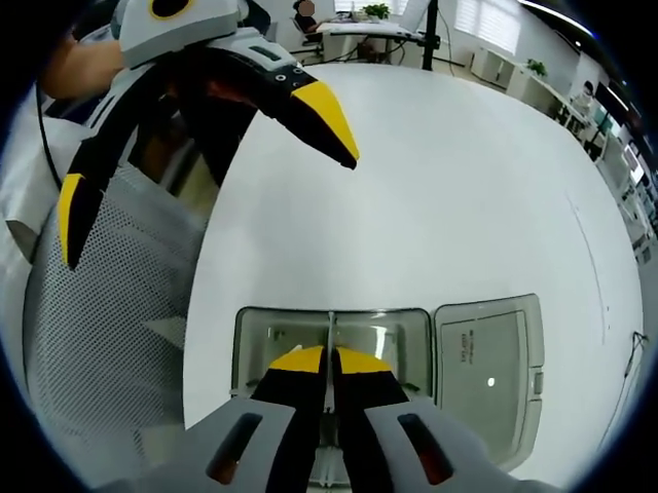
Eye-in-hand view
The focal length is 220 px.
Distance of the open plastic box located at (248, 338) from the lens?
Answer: About 121 millimeters
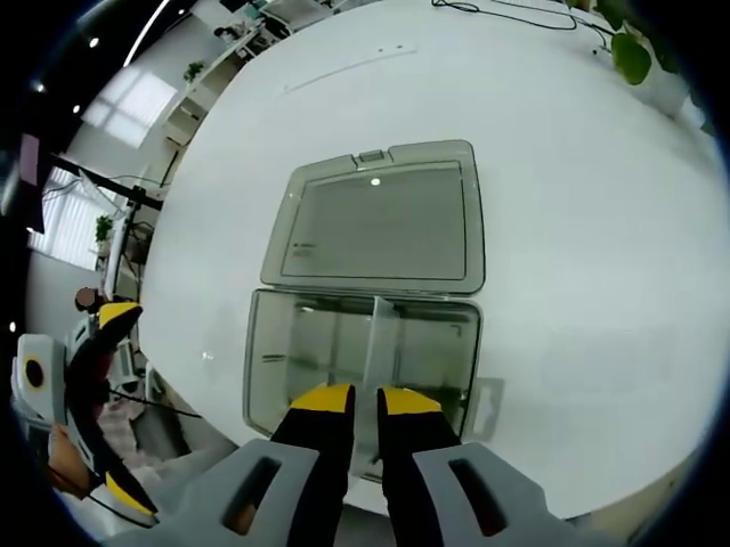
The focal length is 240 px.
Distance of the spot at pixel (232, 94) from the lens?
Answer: About 520 millimeters
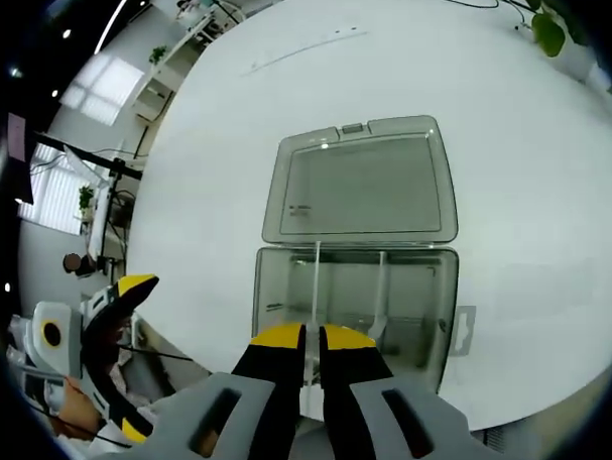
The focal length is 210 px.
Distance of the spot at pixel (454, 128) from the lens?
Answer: About 160 millimeters
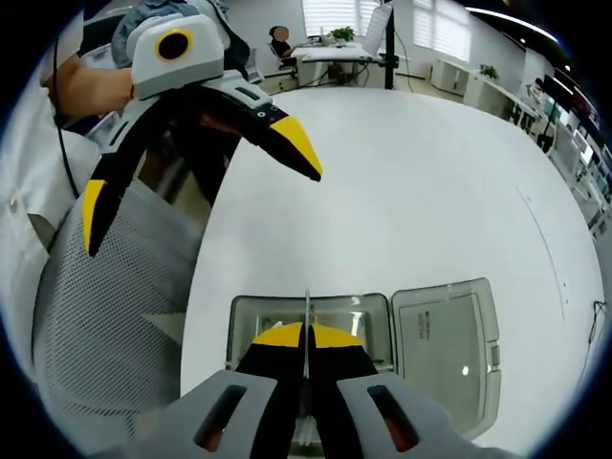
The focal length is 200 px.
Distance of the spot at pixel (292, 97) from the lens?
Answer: About 472 millimeters
